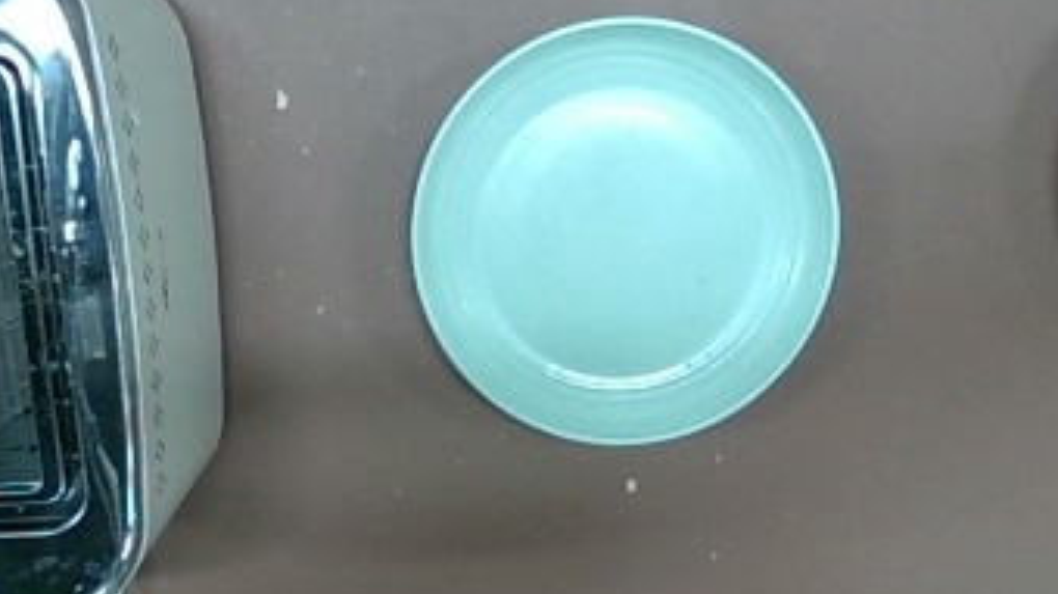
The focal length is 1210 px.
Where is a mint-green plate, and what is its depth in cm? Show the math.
Location: (630, 206)
Opposite edges: (412, 231), (838, 231)
Size in pixels = 838 − 412 = 426 px
True size ≈ 19.9 cm
Depth = focal length × true size ÷ size in pixels = 1210 × 19.9 ÷ 426 = 56.5 cm
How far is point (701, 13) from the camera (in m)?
0.563
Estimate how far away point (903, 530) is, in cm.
62.2
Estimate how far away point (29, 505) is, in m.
0.417
